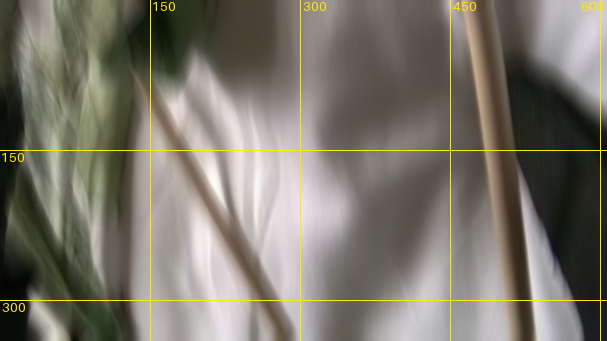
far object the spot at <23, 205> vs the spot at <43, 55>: The spot at <23, 205>
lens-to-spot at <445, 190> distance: 12.1 centimeters
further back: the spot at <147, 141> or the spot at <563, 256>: The spot at <147, 141>
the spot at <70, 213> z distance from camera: 25.4 centimeters
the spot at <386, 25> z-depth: 11.4 centimeters
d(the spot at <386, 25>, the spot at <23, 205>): 23.4 centimeters
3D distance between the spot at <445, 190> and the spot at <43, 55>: 15.5 centimeters
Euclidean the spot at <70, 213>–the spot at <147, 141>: 7.7 centimeters
